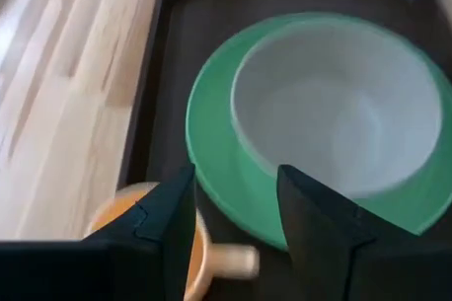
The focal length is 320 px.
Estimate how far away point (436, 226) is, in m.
0.28
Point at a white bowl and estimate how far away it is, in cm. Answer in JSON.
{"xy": [336, 99], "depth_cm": 33.6}
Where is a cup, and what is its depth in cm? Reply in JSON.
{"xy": [224, 261], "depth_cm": 21.3}
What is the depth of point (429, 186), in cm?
27.2
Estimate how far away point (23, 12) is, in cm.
48.4
